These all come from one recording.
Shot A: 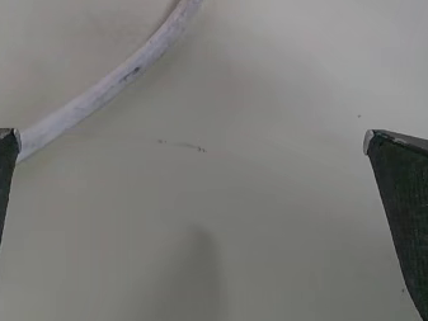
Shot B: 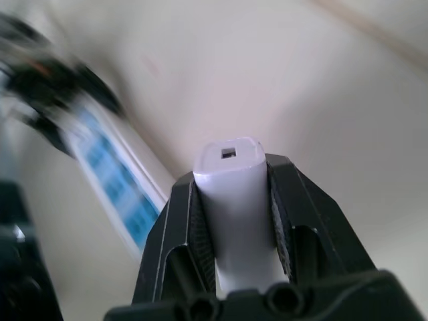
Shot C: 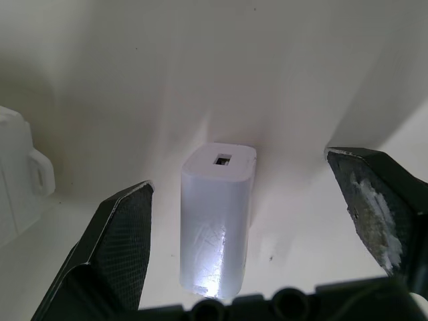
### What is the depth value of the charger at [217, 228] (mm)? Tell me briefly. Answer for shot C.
The depth of the charger at [217, 228] is 88mm.

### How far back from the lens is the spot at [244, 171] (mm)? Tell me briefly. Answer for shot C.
Measured from the camera, the spot at [244, 171] is 86mm away.

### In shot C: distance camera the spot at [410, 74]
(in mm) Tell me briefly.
Looking through the camera, the spot at [410, 74] is about 89mm away.

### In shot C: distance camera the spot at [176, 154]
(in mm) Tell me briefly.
From where the picture was taken, the spot at [176, 154] is about 119mm away.

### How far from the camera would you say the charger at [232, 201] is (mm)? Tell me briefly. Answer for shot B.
The charger at [232, 201] appears at a camera distance of 76mm.

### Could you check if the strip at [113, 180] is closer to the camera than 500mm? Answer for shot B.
yep

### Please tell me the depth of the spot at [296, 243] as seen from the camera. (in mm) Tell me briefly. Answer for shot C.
Seen from the camera, the spot at [296, 243] lies at a depth of 119mm.

